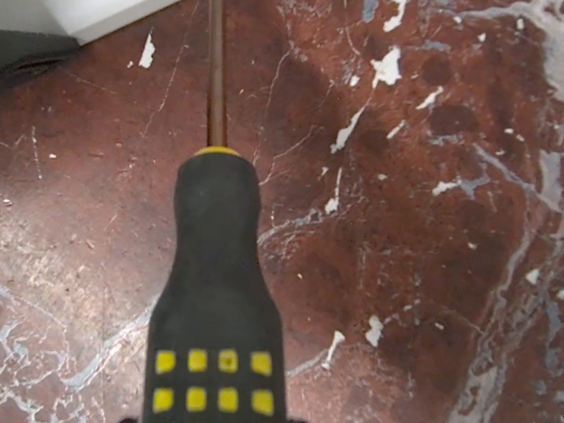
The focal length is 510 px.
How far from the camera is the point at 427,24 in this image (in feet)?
0.57

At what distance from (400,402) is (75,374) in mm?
112

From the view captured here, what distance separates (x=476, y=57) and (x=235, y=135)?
83 millimetres

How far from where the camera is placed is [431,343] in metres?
0.18

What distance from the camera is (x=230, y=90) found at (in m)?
0.18

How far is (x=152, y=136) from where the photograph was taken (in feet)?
0.58

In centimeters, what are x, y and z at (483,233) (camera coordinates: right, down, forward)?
(6.4, 0.5, 18.0)

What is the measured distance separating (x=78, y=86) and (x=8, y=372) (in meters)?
0.10

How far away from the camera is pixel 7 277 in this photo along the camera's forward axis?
18.0 cm

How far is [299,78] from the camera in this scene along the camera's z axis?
6.92 inches

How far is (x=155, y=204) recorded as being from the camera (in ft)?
0.58

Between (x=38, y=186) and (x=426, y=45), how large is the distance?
0.14 meters

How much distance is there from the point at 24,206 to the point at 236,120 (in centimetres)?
8.3

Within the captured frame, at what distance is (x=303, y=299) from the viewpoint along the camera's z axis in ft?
0.59

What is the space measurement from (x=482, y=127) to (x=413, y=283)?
0.174 ft

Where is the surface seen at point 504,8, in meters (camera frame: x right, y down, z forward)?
(0.072, -0.063, 0.175)

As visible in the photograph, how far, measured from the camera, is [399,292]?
0.18 meters

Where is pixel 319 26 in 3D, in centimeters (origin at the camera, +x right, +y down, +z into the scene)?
(1.2, -6.0, 17.5)
